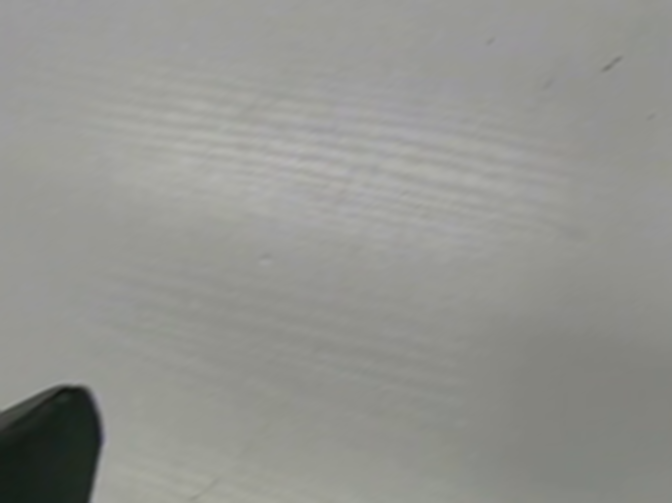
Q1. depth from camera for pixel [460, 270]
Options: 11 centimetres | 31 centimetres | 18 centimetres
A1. 31 centimetres

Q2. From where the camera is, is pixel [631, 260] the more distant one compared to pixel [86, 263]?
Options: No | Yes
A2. No

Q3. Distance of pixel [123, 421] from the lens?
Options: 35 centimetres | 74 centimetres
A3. 35 centimetres

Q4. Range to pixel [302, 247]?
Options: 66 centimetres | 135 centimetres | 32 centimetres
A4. 32 centimetres

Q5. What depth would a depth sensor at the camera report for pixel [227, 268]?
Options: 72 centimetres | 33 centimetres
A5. 33 centimetres

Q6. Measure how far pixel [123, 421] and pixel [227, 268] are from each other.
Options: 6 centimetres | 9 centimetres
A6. 6 centimetres

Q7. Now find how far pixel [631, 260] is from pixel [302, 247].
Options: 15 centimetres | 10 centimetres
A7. 10 centimetres

